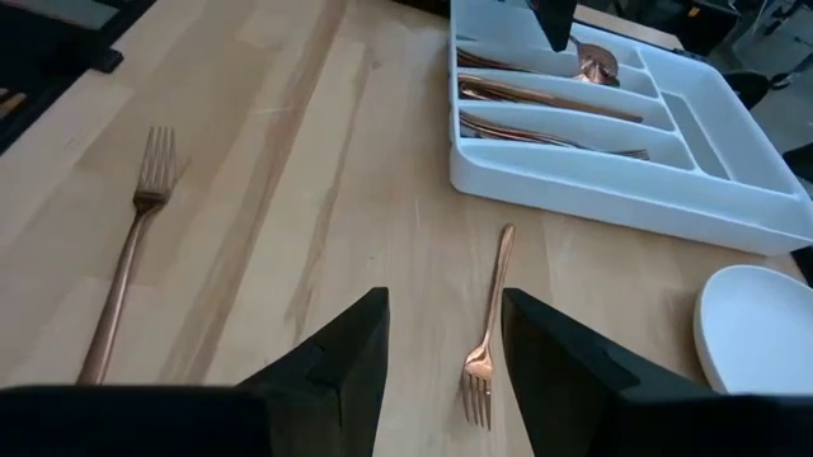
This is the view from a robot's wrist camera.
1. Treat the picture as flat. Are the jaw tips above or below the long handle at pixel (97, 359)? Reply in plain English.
The jaw tips appear above the long handle at pixel (97, 359) in the picture.
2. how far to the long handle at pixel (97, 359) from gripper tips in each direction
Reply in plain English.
You'd move 18.4 centimeters left, 9.1 centimeters down and 9.1 centimeters forward.
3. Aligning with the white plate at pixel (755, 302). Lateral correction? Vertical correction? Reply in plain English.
You'd go 30.3 centimeters right and 13.4 centimeters down.
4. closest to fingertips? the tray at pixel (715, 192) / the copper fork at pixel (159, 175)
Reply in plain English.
The answer is the copper fork.
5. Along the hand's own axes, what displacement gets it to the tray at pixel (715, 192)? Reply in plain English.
The hand-frame displacement from the fingertips to the tray at pixel (715, 192) is 30.2 centimeters right, 5.3 centimeters down and 30.7 centimeters forward.
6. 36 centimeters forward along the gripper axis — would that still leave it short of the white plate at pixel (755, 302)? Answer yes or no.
No.
